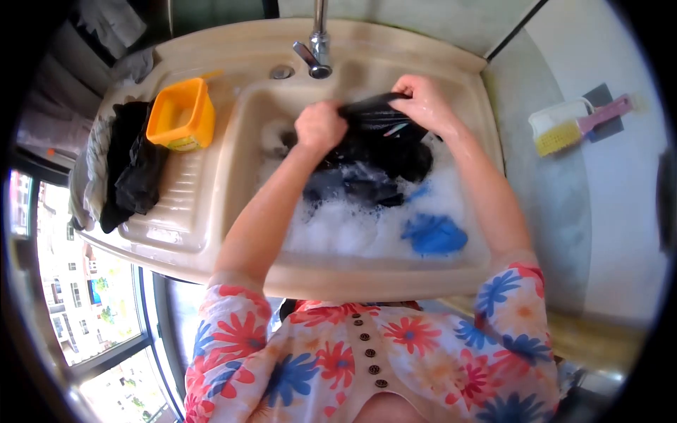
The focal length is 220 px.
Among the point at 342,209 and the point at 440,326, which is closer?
the point at 440,326

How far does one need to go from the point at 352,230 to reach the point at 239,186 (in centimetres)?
25.5

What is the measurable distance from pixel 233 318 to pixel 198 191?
0.957 feet

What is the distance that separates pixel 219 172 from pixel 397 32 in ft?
1.660

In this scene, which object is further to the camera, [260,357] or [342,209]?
[342,209]

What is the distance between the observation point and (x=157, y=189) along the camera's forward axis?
330 millimetres

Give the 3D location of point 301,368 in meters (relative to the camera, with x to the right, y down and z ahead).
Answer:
(-0.039, 0.154, 0.158)

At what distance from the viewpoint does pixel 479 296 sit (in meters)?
0.235

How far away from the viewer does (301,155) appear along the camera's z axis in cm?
29.0

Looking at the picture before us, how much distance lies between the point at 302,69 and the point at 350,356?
1.681 ft

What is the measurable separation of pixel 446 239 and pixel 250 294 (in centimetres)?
42.0

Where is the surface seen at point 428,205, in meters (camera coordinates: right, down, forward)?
(0.205, 0.003, 0.493)

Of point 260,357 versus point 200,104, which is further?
point 200,104

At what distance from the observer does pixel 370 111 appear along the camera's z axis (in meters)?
0.322

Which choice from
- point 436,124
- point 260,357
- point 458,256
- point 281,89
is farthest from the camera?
point 458,256

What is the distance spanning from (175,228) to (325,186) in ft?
1.149

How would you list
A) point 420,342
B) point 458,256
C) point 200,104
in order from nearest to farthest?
1. point 420,342
2. point 200,104
3. point 458,256

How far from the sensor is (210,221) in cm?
35.1

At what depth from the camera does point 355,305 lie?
0.314 m

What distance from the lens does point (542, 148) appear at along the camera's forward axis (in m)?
0.220

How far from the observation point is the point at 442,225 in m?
0.470

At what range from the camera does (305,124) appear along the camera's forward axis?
31.0 cm

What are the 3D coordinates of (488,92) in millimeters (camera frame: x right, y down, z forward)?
(397, -302, 430)
